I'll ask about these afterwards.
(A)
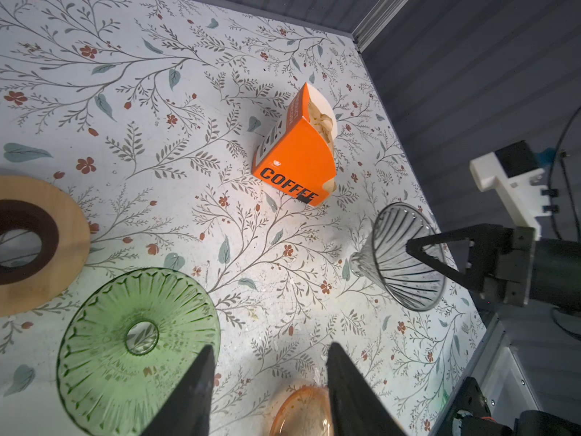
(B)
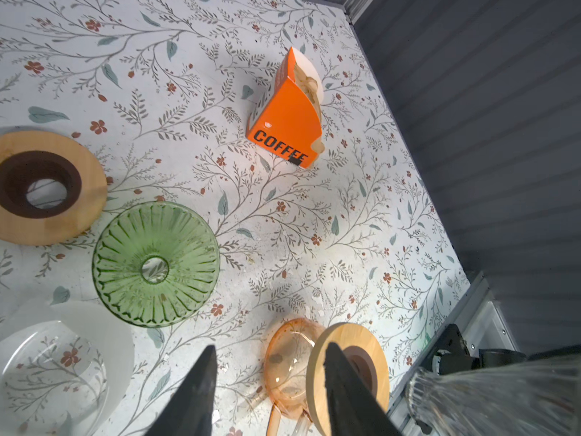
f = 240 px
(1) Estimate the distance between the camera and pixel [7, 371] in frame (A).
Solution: 6.4 in.
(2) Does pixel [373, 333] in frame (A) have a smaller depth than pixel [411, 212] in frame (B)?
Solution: Yes.
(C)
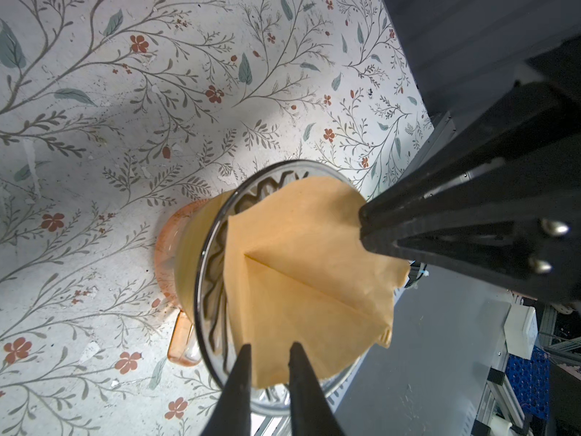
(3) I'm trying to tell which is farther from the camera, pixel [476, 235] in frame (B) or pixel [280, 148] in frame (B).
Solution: Pixel [476, 235] in frame (B).
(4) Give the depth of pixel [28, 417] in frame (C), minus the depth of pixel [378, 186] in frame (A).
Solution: -13.4 in.
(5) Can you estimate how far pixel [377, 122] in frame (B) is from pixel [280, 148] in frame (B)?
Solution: 12.3 in.
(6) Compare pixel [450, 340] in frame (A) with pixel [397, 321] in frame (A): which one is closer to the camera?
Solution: Pixel [397, 321] in frame (A).
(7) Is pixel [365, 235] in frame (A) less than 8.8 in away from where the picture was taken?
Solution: No.
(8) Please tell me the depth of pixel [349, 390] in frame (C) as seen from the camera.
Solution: 13.6 in.
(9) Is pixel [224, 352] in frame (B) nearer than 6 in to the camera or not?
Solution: No.
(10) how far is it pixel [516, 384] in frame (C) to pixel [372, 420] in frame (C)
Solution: 33.1 in.
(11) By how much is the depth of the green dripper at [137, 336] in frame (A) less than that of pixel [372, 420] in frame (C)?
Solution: 6.1 in.
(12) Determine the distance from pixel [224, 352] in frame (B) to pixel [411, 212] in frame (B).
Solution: 18.4 in.
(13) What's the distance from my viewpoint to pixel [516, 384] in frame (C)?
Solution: 34.5 in.
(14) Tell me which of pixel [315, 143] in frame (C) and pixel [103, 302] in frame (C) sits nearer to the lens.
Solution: Pixel [103, 302] in frame (C).
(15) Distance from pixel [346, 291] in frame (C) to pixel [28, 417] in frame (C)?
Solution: 9.5 in.
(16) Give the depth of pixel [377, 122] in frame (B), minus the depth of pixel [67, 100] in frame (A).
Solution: 13.6 in.
